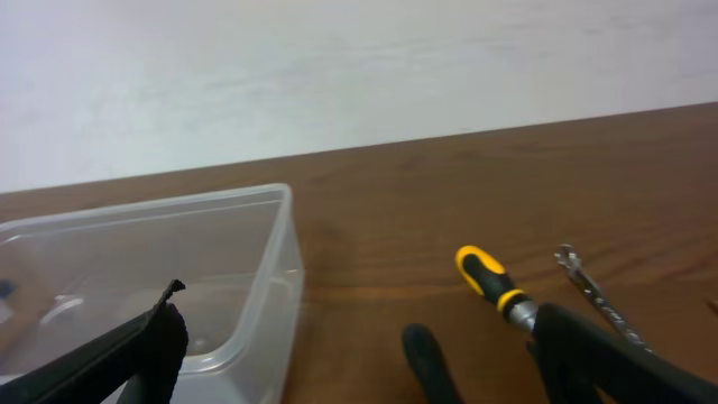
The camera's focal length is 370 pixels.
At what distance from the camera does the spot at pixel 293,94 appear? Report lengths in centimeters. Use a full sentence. In camera coordinates, the spot at pixel 293,94 has a depth of 56.3 cm.
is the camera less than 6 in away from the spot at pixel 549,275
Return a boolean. False
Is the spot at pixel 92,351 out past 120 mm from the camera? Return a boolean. False
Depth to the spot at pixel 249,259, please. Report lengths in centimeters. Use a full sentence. Measured from the camera, the spot at pixel 249,259 is 36.2 cm away.
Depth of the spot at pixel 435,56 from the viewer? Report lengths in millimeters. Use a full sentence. The distance between the lens and the spot at pixel 435,56 is 532 mm.
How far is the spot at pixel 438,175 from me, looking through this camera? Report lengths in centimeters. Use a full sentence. The spot at pixel 438,175 appears at a camera distance of 49.7 cm.
